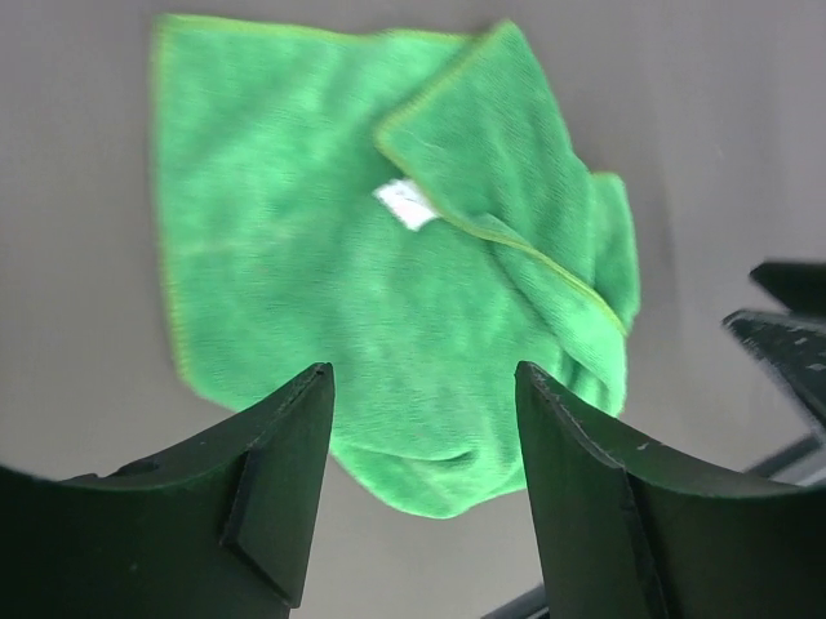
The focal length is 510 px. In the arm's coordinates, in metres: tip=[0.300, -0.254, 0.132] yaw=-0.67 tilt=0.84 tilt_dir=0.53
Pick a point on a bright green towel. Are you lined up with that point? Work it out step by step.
Bright green towel: pixel (293, 271)
Where the gripper would land, going straight down: (353, 334)
Gap right in the picture ~ -0.024 m
Gap up in the picture ~ 0.029 m
Picture right, in the arm's axes = (cos(yaw), sin(yaw)) = (cos(-0.67), sin(-0.67)) = (0.784, -0.621)
Picture up, in the arm's axes = (-sin(yaw), cos(yaw)) = (0.621, 0.784)
Move = gap right * picture right + gap up * picture up = -0.024 * (0.784, -0.621) + 0.029 * (0.621, 0.784) = (-0.001, 0.038) m
Target = tip + move = (0.300, -0.254) + (-0.001, 0.038) = (0.299, -0.216) m
Distance to move = sqrt((-0.001)**2 + 0.038**2) = 0.038 m
Lined up (within 0.02 m)? 0.038 >= 0.02, so no
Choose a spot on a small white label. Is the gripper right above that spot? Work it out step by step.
Small white label: pixel (405, 200)
Where the gripper would land, going straight down: (353, 334)
Gap right in the picture ~ 0.027 m
Gap up in the picture ~ 0.062 m
Picture right, in the arm's axes = (cos(yaw), sin(yaw)) = (cos(-0.67), sin(-0.67)) = (0.784, -0.621)
Picture up, in the arm's axes = (-sin(yaw), cos(yaw)) = (0.621, 0.784)
Move = gap right * picture right + gap up * picture up = 0.027 * (0.784, -0.621) + 0.062 * (0.621, 0.784) = (0.060, 0.032) m
Target = tip + move = (0.300, -0.254) + (0.060, 0.032) = (0.360, -0.222) m
Distance to move = sqrt(0.060**2 + 0.032**2) = 0.068 m
Lined up (within 0.02 m)? 0.068 >= 0.02, so no
